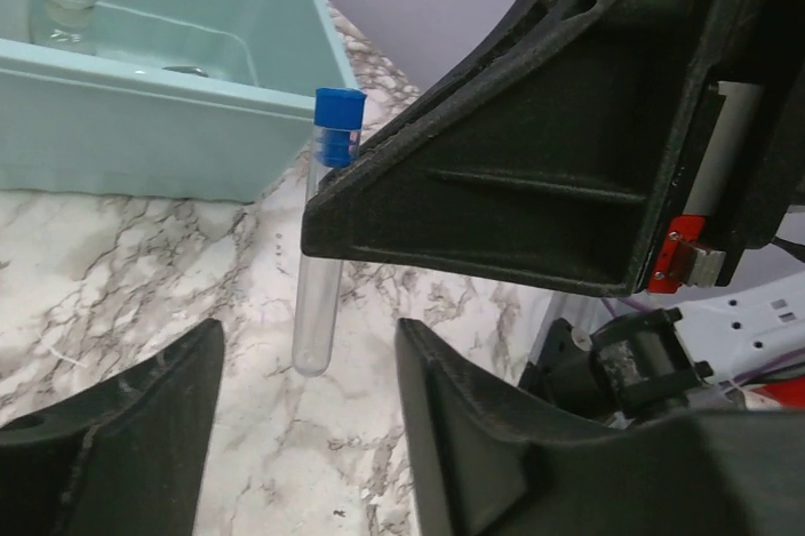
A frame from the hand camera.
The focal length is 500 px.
Query: How much jaw opening does the blue cap require?
Result: 1.2 centimetres.
Query: Compare the depth of the teal bin and the small vial at 60,21. Which is farther?
Result: The small vial.
